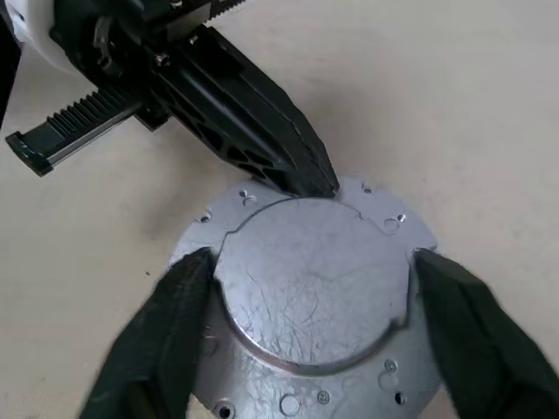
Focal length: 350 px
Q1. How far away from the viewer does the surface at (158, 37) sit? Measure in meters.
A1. 0.11 m

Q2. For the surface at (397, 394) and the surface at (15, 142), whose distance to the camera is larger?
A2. the surface at (15, 142)

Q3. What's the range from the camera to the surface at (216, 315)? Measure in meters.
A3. 0.09 m

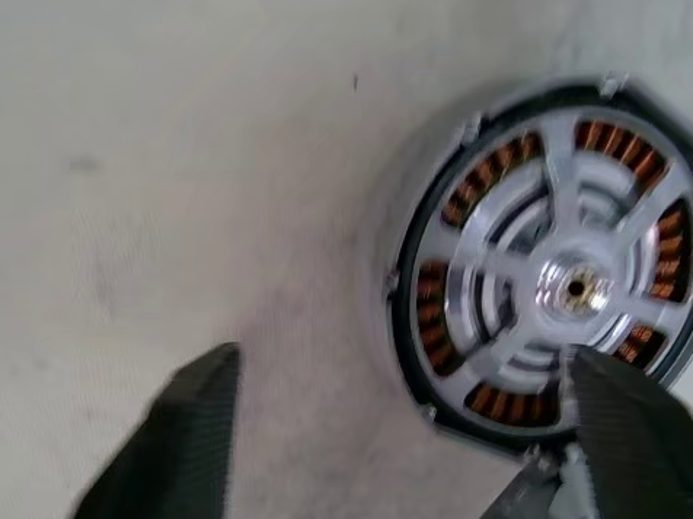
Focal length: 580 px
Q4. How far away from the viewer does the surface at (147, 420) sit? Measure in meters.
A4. 0.08 m

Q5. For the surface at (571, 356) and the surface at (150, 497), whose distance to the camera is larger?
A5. the surface at (571, 356)

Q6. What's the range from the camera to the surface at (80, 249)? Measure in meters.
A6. 0.12 m

